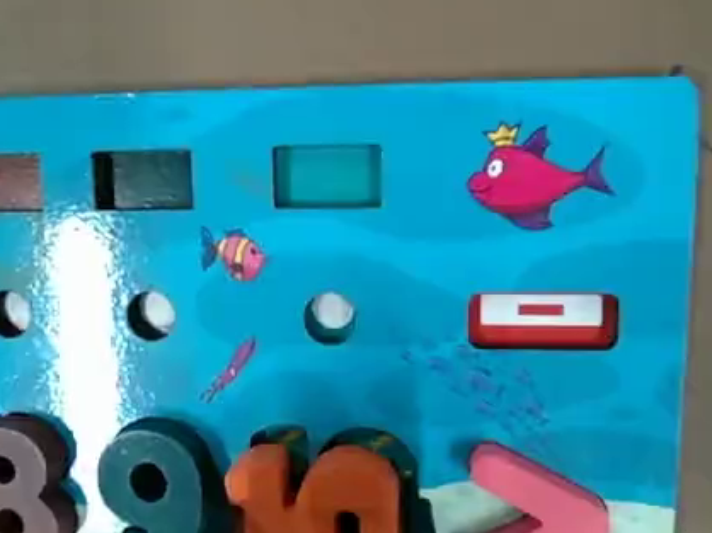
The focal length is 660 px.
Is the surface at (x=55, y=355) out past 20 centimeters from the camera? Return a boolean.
False
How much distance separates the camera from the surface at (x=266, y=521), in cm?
Approx. 14.7 centimeters
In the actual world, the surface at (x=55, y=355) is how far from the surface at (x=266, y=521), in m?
Approx. 0.070 meters
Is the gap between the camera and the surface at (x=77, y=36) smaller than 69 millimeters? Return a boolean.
False
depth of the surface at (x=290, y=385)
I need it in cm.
Approx. 15.9 centimeters
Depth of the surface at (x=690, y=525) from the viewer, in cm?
Approx. 15.3 centimeters
